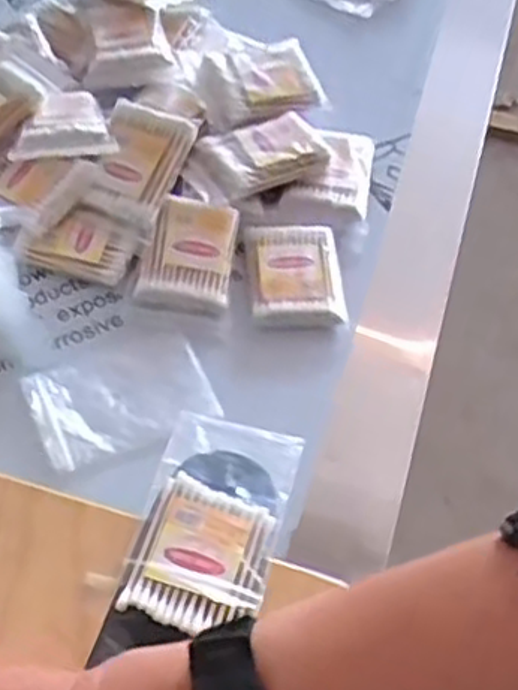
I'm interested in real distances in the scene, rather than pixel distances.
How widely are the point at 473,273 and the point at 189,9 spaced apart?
696 millimetres

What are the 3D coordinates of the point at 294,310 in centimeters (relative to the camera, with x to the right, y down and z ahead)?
(2.1, -2.0, 57.0)

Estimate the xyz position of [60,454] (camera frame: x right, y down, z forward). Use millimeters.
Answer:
(-112, 61, 501)

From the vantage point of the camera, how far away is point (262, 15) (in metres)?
0.780

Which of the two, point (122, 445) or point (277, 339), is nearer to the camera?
point (122, 445)

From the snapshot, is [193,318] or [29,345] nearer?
[29,345]

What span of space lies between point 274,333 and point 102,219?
0.134 meters

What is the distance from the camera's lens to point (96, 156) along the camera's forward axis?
22.63 inches

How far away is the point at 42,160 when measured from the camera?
581mm

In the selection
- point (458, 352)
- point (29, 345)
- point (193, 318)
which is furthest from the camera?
point (458, 352)

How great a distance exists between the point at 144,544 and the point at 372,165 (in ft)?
1.149

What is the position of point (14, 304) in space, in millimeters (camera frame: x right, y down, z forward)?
(-137, -22, 505)

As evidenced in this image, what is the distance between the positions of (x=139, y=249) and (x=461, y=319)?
734 mm

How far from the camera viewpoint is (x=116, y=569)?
0.414 meters

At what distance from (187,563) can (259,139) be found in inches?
12.61

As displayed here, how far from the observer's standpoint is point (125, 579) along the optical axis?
409 mm

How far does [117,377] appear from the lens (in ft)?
1.783

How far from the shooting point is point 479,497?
1095 millimetres

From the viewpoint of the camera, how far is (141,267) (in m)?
0.577

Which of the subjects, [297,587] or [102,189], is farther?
[102,189]

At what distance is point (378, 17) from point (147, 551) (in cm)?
53.3

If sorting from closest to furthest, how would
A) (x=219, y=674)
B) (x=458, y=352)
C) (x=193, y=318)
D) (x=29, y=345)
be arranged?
(x=219, y=674)
(x=29, y=345)
(x=193, y=318)
(x=458, y=352)

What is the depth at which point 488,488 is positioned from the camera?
3.605 feet
